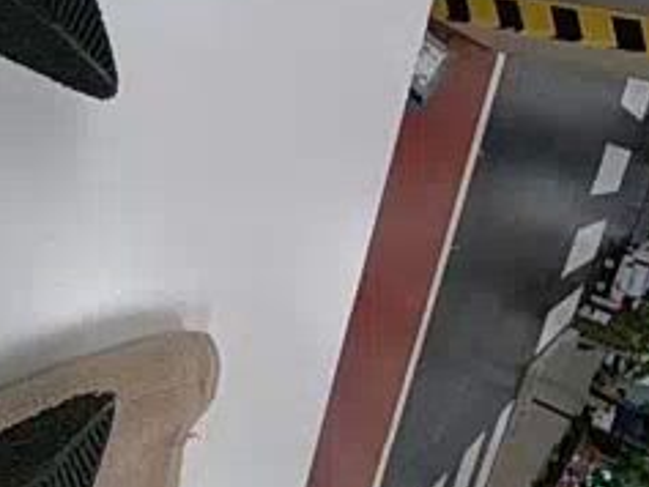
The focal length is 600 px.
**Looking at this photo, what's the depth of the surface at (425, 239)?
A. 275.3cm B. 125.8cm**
A

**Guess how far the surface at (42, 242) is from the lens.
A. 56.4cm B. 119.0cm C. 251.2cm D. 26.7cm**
D

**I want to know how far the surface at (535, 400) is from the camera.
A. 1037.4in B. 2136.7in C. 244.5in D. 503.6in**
C

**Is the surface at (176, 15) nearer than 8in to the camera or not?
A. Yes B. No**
B

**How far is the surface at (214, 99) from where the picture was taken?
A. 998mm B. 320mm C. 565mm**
B

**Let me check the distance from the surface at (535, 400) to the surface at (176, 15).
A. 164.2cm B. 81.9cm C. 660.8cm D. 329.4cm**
C

